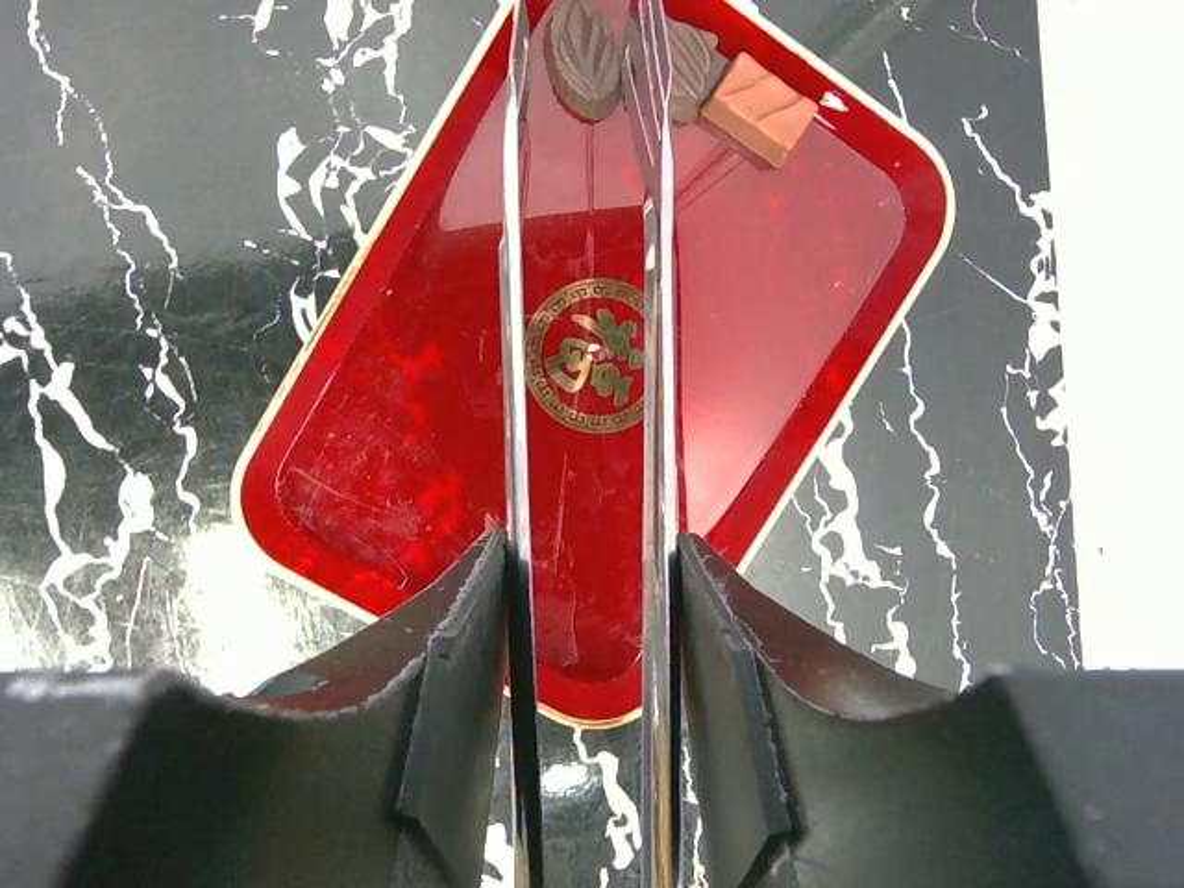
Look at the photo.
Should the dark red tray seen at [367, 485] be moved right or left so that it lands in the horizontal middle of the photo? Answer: right
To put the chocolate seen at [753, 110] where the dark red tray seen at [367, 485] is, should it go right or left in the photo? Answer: left
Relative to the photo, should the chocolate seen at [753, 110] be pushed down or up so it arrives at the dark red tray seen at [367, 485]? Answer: down
